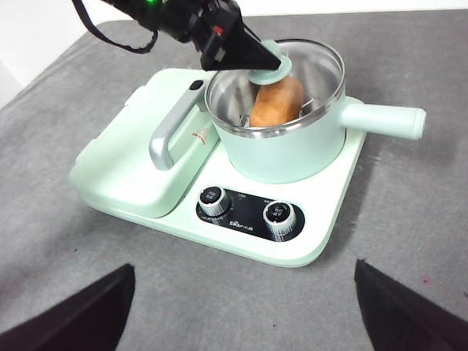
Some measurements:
Q1. With depth held fixed, what translation aligns the gripper with the orange-brown potato at (276, 101) in m? Answer in JSON. Count right and up as positive.
A1. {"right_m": 0.035, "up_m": 0.019}

Q2. How far must I push the gripper forward so the fingertips line up with the cooker at (428, 237) in m? Answer in JSON.
A2. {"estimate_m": 0.244}

Q3. lateral offset of the cooker at (428, 237) from the gripper fingers in m? Answer in JSON. Count right as positive.
A3. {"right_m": 0.203}

Q4. how far in front of the tool tip is the orange-brown potato at (276, 101), along the approach
In m, please. Answer in JSON.
A4. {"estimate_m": 0.297}

